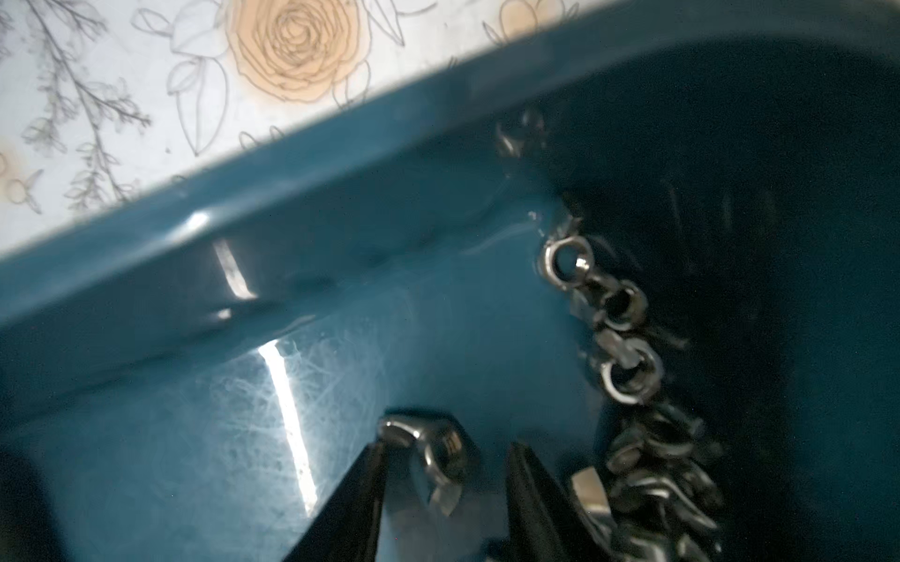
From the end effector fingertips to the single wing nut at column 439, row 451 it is 4mm.
